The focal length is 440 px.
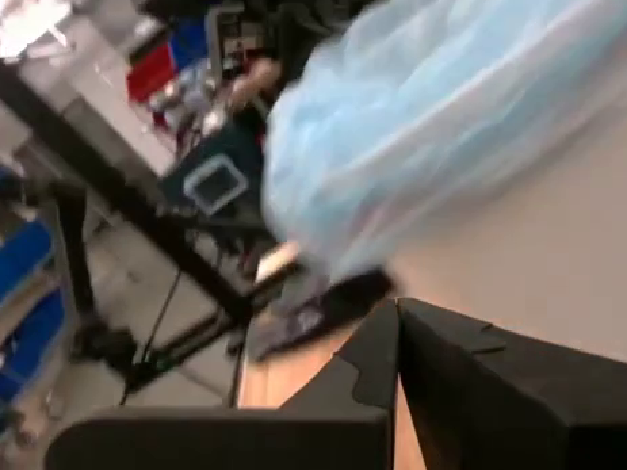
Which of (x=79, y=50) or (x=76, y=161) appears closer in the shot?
(x=76, y=161)

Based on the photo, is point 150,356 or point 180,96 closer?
point 150,356

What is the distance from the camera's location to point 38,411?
11.630 feet

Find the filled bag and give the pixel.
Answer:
(386,149)

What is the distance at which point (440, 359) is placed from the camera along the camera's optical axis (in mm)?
71

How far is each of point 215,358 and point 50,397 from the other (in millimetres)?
3743

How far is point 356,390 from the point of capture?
63 mm

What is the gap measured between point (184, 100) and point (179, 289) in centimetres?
183.1

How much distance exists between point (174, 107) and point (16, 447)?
275.3cm

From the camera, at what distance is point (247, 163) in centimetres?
256.2

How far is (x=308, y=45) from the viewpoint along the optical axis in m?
0.391

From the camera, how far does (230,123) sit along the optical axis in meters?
2.469

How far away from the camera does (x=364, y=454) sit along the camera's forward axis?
0.127ft

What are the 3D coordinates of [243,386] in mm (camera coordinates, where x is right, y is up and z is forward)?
(-98, -215, 628)

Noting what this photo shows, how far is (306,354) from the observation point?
0.594 meters

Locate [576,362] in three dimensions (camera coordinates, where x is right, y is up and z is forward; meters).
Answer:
(0.037, -0.018, 0.059)

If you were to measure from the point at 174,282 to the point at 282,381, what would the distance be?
3.734m

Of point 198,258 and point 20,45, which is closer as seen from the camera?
point 198,258
